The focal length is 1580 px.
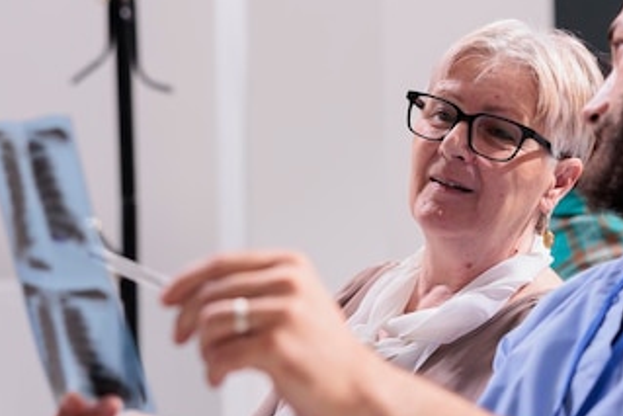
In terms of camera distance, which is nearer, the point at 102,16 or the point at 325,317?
the point at 325,317

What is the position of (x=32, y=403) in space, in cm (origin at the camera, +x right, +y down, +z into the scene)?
(-81, 57, 460)

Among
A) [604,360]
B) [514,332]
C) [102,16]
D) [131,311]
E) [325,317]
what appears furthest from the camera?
[102,16]

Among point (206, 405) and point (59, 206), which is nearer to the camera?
point (59, 206)

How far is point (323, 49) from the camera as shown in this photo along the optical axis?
12.6ft

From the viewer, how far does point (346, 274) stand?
384cm

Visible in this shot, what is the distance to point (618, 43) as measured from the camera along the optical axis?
4.35 ft

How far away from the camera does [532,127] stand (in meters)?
1.86

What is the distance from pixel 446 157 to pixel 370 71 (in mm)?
1993

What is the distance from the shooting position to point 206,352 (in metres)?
0.98

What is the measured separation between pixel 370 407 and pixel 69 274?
22 cm

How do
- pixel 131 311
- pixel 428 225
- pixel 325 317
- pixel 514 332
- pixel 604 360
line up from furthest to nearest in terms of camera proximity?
pixel 131 311, pixel 428 225, pixel 514 332, pixel 604 360, pixel 325 317

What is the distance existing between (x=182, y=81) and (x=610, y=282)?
353 centimetres

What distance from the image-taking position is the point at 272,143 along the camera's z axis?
3832mm

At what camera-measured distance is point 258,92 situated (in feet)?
12.6

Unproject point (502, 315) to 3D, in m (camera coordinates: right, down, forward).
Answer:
(0.21, 0.12, 1.73)

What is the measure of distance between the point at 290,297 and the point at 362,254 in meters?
2.89

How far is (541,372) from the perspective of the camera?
1385 mm

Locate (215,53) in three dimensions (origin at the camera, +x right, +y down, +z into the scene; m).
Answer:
(-0.29, -0.47, 4.82)

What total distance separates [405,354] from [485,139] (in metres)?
0.29

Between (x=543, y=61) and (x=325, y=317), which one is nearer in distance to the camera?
(x=325, y=317)

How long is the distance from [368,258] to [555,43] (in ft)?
6.53

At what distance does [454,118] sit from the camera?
1882 mm
